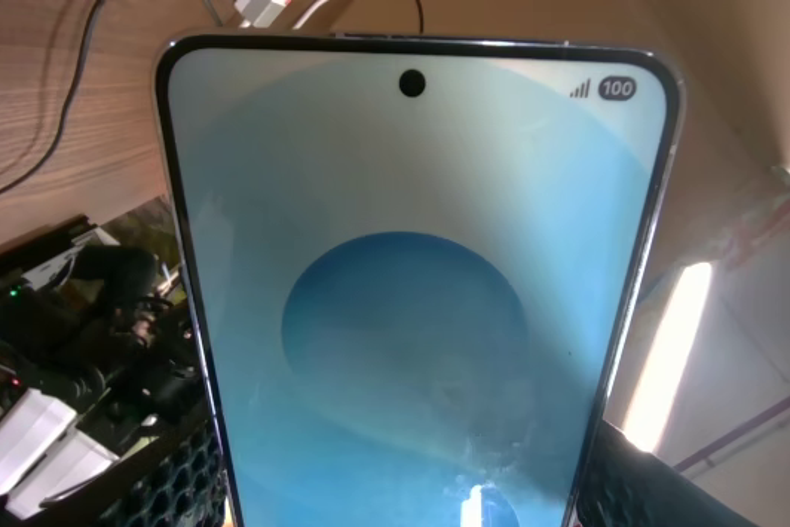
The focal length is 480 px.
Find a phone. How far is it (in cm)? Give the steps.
Location: (418, 177)
Edges: (187, 283), (634, 289)
Apparent span = √((634 − 187)² + (289 − 283)²) = 447 px
Actual span ≈ 7.2 cm
Distance = focal length × actual span / apparent span = 480 × 7.2 / 447 = 7.7 cm
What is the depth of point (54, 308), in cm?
47.6
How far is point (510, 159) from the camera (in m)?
0.070
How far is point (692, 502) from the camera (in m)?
0.063
